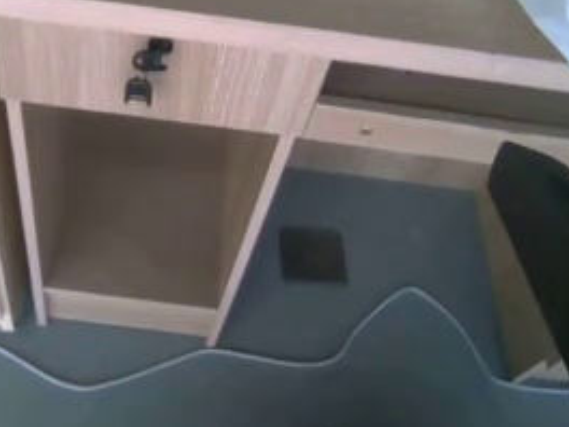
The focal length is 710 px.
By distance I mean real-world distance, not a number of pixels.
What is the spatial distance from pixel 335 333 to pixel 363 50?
71.9 cm

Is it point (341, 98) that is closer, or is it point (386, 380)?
point (341, 98)

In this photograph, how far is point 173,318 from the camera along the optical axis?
1099mm

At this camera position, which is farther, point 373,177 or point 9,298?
point 373,177

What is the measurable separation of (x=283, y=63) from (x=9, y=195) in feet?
1.390

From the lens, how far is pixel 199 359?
3.792 feet

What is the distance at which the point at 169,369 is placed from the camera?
3.712ft

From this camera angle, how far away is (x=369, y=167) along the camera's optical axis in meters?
1.426

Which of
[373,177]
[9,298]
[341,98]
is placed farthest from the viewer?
[373,177]

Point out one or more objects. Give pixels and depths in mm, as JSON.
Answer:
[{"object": "key", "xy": [143, 65], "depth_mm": 597}]

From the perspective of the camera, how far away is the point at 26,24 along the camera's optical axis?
576mm

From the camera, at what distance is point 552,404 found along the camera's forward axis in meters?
1.276

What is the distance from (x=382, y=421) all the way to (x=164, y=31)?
2.664 feet

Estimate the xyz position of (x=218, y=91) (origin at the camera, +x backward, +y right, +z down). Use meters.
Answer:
(-0.655, -0.062, -0.111)

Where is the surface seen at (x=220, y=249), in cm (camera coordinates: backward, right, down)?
(-111.2, -10.1, 5.7)

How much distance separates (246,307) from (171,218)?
21.0cm

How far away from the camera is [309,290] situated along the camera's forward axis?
50.06 inches

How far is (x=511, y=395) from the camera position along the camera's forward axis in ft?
4.151
